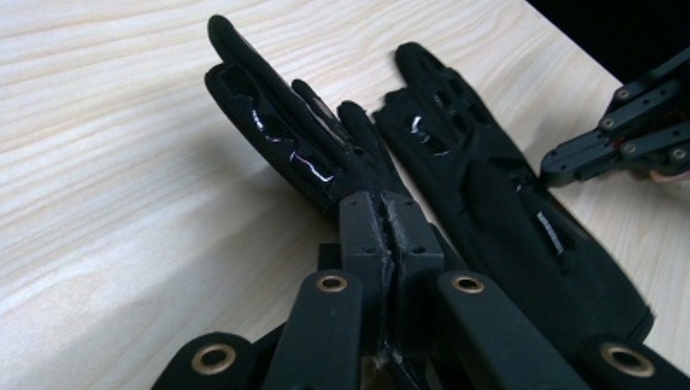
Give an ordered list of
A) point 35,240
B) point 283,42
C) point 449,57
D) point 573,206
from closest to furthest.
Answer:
point 35,240
point 283,42
point 573,206
point 449,57

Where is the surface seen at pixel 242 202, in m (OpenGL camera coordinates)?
(-0.045, -0.003, -0.164)

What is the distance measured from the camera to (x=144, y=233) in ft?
0.46

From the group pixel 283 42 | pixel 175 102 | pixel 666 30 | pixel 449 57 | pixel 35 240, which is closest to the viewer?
pixel 35 240

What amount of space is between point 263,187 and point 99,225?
0.215 feet

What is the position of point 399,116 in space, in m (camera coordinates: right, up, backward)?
(0.033, 0.047, -0.226)

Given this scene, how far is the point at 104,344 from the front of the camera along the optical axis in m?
0.12

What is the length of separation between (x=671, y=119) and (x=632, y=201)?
3.04 inches

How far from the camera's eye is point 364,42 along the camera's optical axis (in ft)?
0.85

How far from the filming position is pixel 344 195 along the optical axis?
134mm

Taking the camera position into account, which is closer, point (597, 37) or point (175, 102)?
point (175, 102)

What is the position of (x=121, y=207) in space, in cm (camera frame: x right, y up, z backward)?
(-8.6, -0.5, -14.3)

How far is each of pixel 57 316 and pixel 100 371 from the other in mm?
23

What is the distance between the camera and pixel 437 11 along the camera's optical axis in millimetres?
324

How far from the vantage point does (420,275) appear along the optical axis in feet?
0.26

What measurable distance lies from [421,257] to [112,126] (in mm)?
146

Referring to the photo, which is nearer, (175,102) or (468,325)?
(468,325)

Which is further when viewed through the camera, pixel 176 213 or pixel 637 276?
pixel 637 276

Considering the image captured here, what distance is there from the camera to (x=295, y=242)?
6.46 inches

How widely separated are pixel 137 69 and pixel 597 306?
260 mm

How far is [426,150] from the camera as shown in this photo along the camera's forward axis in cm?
21.7

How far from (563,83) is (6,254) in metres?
0.41

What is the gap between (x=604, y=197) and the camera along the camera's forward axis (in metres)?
0.28
